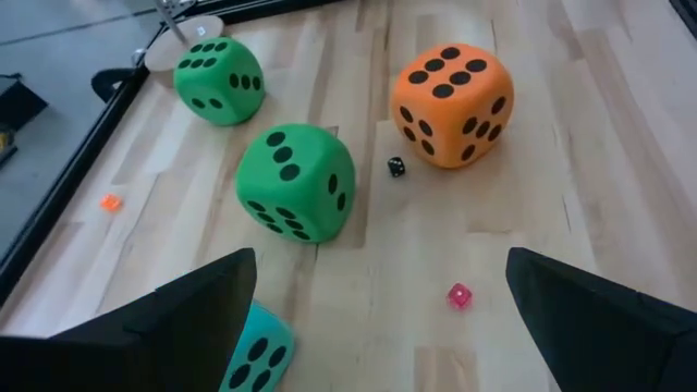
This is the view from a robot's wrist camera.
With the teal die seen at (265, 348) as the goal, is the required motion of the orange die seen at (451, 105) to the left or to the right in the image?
Left
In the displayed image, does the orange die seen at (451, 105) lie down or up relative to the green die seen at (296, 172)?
Up
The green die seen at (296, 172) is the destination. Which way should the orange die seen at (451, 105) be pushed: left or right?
Left
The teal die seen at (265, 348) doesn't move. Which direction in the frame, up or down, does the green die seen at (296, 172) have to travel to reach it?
Down
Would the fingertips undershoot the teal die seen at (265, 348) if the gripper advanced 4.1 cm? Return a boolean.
True
